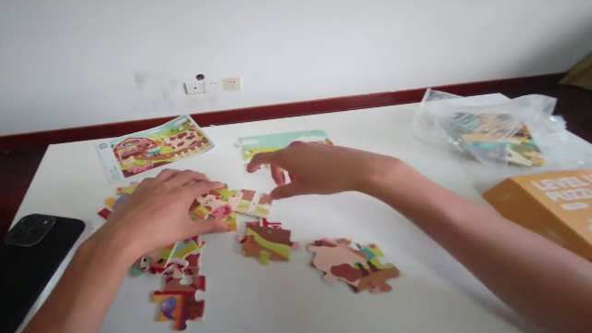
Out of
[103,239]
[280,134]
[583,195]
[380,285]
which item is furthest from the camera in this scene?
[280,134]

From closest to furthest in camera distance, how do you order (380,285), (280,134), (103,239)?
(103,239), (380,285), (280,134)

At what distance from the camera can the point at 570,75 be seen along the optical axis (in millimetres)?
1891

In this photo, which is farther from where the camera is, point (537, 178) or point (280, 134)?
point (280, 134)

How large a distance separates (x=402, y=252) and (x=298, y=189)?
16.3cm

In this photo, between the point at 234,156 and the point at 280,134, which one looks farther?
the point at 280,134

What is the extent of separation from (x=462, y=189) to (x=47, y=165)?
64.2 centimetres

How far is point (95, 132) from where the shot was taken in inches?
47.37

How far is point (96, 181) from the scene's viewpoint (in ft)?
1.315

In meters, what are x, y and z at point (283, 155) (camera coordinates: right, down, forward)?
(-0.016, -0.016, 0.330)

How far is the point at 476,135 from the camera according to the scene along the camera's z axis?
528 mm

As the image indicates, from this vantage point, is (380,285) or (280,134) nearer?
(380,285)

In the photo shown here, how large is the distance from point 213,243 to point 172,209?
88 mm

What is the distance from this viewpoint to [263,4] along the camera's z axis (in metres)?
1.083

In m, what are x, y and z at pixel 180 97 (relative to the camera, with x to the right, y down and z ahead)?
(-0.543, -0.428, 1.244)

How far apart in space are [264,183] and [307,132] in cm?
16.4

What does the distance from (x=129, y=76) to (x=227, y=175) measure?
1039mm

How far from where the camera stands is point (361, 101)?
5.501ft

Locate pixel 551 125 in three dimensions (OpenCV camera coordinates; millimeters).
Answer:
(395, -93, 540)

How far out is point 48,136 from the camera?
123.5 cm

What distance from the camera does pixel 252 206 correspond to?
405 millimetres

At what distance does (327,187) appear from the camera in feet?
1.011

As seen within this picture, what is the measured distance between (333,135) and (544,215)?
0.285 meters
